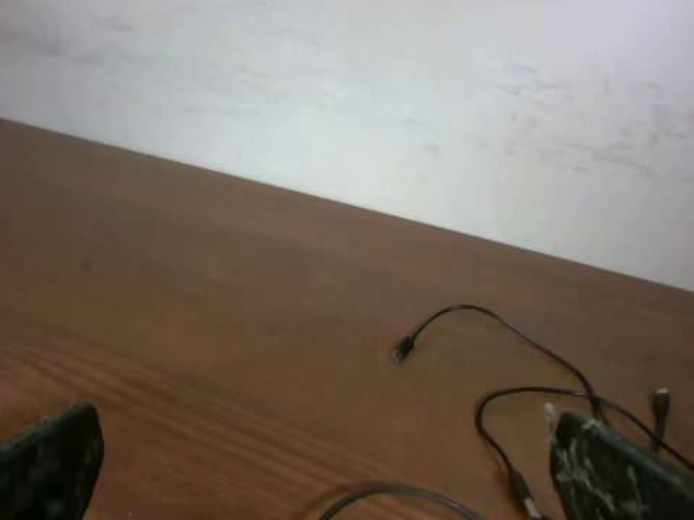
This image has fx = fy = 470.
Input: Distance of pixel (180, 370) relative to pixel (516, 97) (inches)? Digits only.
Output: 18.1
Input: When you look at this picture and think about how far things are from the camera, which would you say is nearer, pixel (25, 428) or pixel (168, 364)?
Output: pixel (25, 428)
Input: Length of the straight line joining pixel (25, 428) and pixel (168, 364) (inches)? Digits only.
Output: 3.6
Input: Which of pixel (286, 345) and pixel (516, 97) is at the front, depth-wise?
Output: pixel (286, 345)
Input: From pixel (286, 345), how far is pixel (230, 396) (inches)? Digits only.
Output: 2.7
Input: Please determine whether pixel (237, 71) is closer to the camera than pixel (180, 370).
Output: Nope
